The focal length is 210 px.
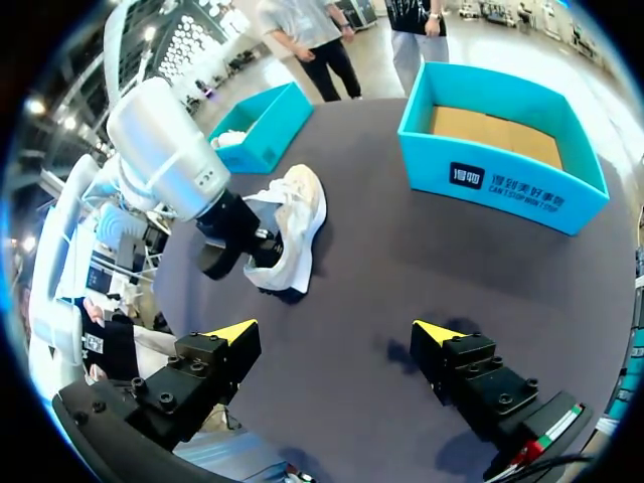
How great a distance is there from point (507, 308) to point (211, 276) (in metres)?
0.45

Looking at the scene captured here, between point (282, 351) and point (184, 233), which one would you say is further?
point (184, 233)

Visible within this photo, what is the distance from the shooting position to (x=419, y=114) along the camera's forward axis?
31.8 centimetres

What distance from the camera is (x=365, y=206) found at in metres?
0.41

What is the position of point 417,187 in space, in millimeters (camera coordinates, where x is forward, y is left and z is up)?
(369, -153, 113)

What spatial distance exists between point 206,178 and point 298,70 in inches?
168.48

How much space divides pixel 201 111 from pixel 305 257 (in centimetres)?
769.7

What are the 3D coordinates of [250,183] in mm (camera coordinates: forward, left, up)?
(615, 275, 204)

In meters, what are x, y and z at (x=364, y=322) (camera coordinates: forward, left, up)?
(0.335, -0.047, -0.125)

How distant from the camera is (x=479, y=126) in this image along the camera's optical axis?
1.159 ft

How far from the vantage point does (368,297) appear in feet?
1.14

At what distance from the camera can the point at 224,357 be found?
2.68 inches

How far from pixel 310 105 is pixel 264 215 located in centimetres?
49.4

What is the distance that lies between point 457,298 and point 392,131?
0.41 m

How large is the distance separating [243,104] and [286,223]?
2.352 feet

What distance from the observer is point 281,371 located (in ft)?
1.18

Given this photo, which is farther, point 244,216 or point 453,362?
point 244,216

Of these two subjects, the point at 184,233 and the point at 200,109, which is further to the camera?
the point at 200,109

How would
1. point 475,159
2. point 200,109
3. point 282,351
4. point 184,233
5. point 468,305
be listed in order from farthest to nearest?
point 200,109 → point 184,233 → point 282,351 → point 468,305 → point 475,159

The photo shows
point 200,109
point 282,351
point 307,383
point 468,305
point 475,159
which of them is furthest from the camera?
point 200,109

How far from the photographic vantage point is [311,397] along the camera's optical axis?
31.8 cm

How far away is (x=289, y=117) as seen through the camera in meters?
0.56

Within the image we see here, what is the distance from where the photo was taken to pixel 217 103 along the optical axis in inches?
171.97
